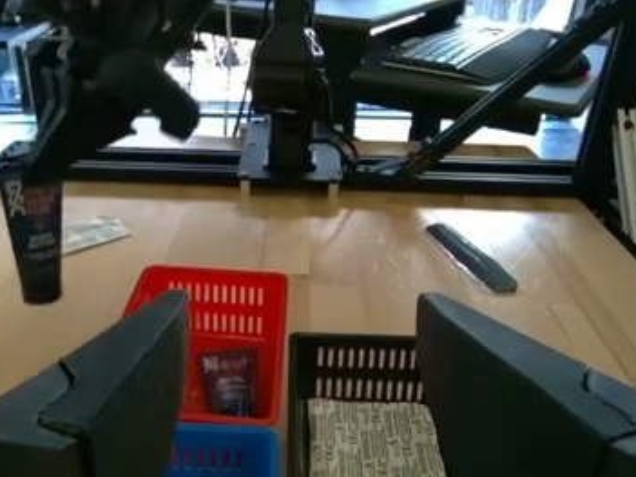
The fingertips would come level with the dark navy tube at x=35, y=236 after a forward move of 306 mm.
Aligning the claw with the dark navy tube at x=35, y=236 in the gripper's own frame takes 168 mm to the left and 108 mm down.
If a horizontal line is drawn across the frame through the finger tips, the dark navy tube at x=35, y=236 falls above it.
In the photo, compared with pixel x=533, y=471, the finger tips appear higher.
